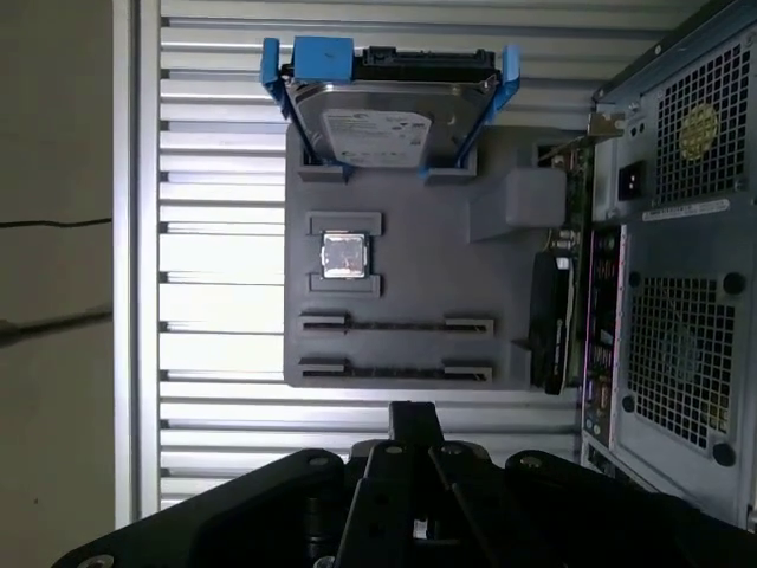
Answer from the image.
If you crop this photo from the bottom edge upward, is the small square silver processor at column 343, row 249 the last of the two to be cut away, compared with the hard drive at column 376, row 107? No.
Suppose one were moved onto the camera's line of sight to the other, both keeping their distances. Which of the small square silver processor at column 343, row 249 or the hard drive at column 376, row 107 would do the blocking? The hard drive.
